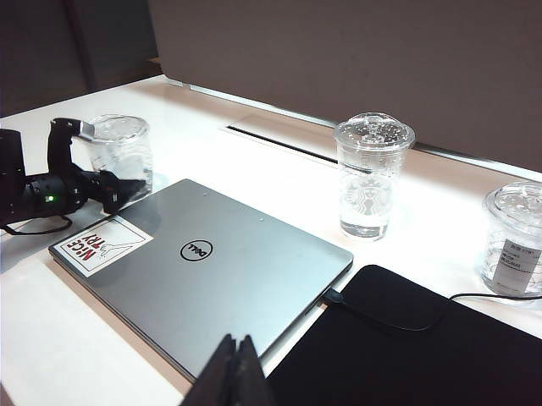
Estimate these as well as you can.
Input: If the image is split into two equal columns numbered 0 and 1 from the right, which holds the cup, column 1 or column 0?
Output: column 0
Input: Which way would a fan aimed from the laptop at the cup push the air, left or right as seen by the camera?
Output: right
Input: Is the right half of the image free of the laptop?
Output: yes
